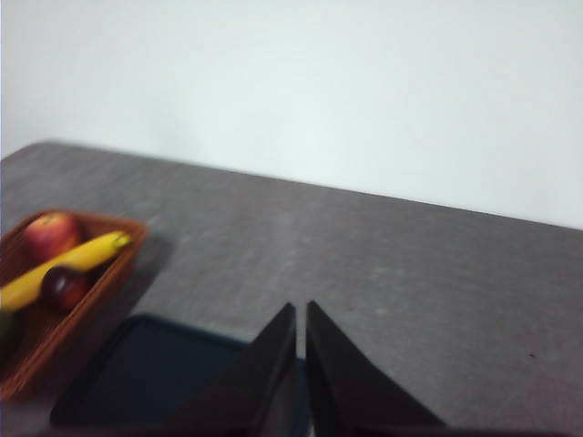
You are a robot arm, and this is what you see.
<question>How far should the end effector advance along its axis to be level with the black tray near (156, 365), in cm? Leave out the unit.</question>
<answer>29</answer>
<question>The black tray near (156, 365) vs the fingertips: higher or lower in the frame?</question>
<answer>Lower</answer>
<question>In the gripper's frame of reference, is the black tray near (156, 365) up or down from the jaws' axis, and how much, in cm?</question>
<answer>down: 27</answer>
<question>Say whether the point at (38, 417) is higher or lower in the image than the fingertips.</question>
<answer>Lower</answer>
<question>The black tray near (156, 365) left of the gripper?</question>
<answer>Yes</answer>
